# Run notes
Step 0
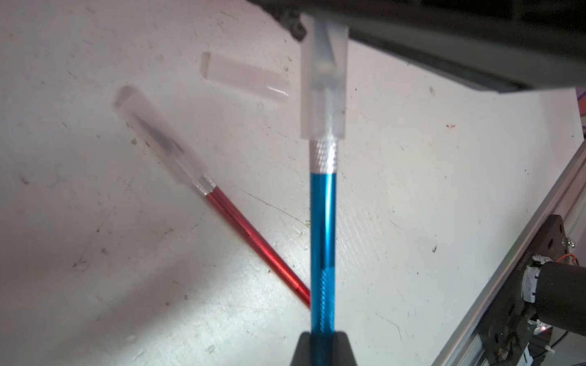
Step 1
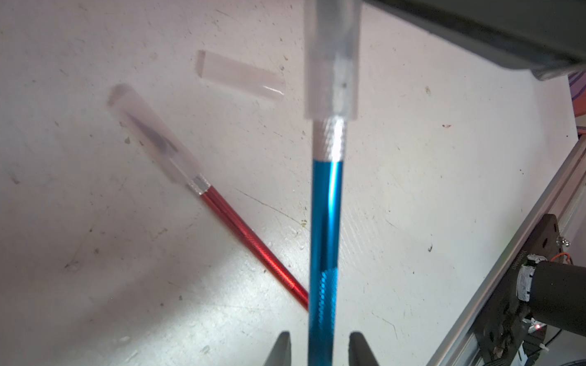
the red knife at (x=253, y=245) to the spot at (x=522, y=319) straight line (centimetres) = 30.3
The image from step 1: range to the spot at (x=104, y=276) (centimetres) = 12.1
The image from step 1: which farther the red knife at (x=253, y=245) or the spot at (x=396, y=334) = spot at (x=396, y=334)
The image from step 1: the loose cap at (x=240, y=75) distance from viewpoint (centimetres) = 14.7
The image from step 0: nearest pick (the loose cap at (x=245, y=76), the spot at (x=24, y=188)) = spot at (x=24, y=188)
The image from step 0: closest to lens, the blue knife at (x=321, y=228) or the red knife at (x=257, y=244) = blue knife
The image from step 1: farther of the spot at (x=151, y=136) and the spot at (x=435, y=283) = spot at (x=435, y=283)
